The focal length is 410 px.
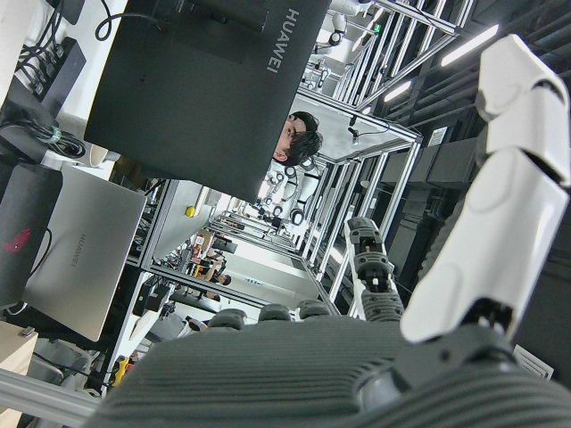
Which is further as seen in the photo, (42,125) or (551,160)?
(42,125)

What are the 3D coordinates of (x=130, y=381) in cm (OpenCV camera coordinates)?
(-3.1, 3.2, 8.1)

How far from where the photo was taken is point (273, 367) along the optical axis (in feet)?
0.272

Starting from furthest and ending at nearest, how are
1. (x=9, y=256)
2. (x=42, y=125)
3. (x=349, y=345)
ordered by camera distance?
(x=9, y=256) → (x=42, y=125) → (x=349, y=345)

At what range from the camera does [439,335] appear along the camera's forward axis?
7.5 cm

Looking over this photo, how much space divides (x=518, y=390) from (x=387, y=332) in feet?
0.114

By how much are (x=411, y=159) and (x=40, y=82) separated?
78.51 inches

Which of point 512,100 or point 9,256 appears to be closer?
point 512,100

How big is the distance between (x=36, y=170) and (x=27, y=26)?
270 millimetres

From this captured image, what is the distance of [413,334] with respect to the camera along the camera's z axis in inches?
3.13

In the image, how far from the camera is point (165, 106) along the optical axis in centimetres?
68.8

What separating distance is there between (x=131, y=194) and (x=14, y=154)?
0.713 ft

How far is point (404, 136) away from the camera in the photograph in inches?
89.33

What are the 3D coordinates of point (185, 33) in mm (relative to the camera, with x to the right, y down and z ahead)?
(-167, -302, 679)

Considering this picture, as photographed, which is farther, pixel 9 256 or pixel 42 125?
pixel 9 256

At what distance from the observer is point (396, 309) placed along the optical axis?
176mm

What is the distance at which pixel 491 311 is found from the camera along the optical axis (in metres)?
0.074

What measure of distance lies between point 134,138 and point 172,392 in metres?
0.683

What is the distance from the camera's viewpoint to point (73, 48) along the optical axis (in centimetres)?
73.2

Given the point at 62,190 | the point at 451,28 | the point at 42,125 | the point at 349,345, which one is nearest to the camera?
the point at 349,345

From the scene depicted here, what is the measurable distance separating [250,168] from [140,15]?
0.294 meters

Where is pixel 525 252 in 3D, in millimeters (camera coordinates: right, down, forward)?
(44, 7, 76)

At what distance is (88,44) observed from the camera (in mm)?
791
